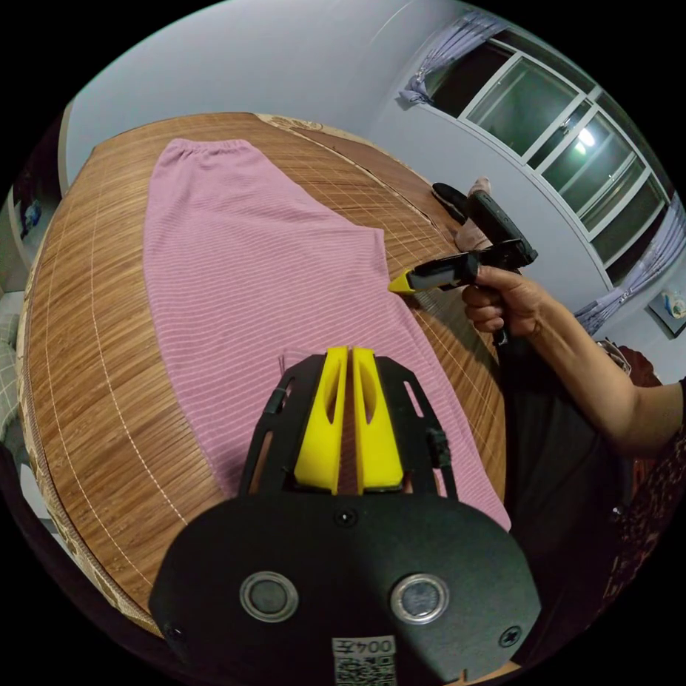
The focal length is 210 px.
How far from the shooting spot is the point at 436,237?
1.994 ft

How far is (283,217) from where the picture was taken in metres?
0.304

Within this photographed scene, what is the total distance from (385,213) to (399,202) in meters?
0.189

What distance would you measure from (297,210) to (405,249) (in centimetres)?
26.8

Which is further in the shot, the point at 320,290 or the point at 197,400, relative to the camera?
the point at 320,290

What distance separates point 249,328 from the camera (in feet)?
0.662

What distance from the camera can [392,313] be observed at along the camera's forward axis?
293 mm

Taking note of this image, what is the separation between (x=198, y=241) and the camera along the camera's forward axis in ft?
0.726

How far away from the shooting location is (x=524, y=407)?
1.101ft

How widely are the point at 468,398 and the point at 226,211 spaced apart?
50.6 centimetres

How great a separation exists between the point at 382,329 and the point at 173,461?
0.906 ft

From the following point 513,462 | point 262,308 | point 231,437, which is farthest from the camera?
point 513,462

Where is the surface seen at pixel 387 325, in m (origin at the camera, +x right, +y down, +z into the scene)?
(0.060, -0.025, 0.281)

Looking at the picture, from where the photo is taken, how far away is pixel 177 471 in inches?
4.91

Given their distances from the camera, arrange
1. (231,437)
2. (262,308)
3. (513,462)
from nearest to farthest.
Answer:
(231,437), (262,308), (513,462)

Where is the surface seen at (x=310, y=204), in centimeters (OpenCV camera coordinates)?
(-6.0, -25.6, 33.9)

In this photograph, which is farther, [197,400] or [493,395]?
[493,395]

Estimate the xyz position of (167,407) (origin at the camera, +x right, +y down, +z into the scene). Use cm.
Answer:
(-16.2, 5.6, 14.6)

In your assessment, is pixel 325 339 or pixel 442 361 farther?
pixel 442 361

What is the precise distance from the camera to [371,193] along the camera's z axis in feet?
1.855

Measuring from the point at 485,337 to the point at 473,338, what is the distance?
0.214 feet

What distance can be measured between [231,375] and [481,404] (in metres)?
0.399

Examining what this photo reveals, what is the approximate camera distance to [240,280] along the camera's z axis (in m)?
0.223
